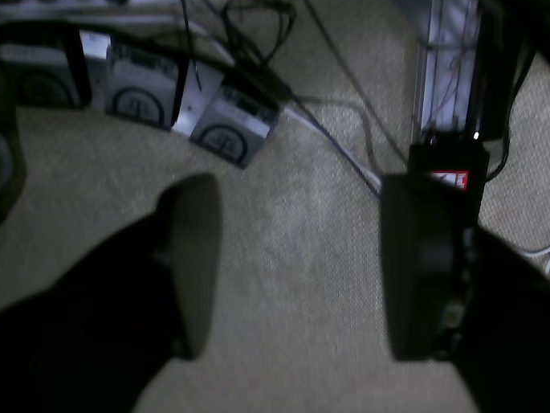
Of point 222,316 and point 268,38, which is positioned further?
point 222,316

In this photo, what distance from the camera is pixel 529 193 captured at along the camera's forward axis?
73.9cm

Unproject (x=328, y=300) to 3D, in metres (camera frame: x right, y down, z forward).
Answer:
(0.108, 0.186, 0.861)

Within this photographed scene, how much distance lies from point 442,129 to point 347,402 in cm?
73.7

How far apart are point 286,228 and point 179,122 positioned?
26.4 centimetres

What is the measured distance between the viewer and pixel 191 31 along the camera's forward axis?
0.571 metres

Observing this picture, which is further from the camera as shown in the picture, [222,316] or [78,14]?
[222,316]

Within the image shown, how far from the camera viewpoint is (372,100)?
2.053 feet

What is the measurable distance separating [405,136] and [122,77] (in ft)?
1.342

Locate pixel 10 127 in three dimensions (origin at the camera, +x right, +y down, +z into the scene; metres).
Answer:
(-0.388, -0.117, 0.669)

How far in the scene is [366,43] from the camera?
0.582 metres

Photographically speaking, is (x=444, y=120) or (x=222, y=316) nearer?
(x=444, y=120)

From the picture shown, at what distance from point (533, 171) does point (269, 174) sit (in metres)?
0.451

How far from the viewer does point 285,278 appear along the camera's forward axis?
838 millimetres

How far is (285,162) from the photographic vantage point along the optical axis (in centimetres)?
69.5

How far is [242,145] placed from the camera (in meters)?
0.633

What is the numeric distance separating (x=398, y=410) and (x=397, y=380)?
4.67 inches

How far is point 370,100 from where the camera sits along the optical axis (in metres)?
0.626

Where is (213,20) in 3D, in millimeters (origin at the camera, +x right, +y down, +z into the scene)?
(-77, -237, 563)

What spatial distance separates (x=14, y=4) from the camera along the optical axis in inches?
18.86

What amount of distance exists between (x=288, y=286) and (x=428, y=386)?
0.450m
